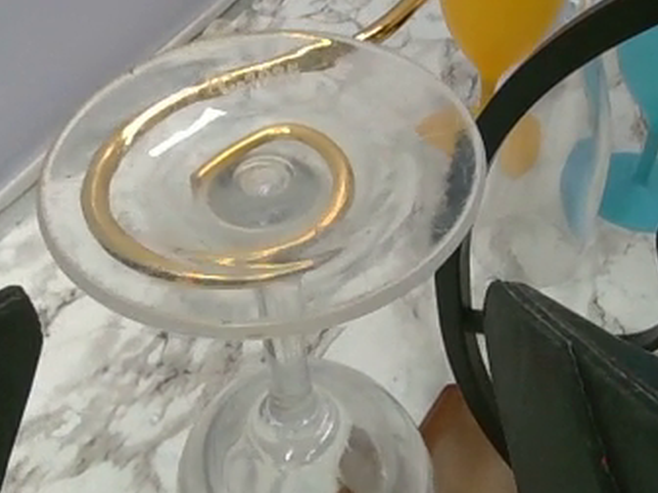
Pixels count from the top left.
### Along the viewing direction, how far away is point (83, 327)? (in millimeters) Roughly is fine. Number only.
430

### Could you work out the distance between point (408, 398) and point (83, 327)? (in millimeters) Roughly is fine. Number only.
184

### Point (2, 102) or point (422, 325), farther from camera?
point (2, 102)

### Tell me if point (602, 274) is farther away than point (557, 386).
yes

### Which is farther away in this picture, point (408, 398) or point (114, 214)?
point (408, 398)

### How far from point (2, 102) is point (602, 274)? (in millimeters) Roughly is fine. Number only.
399

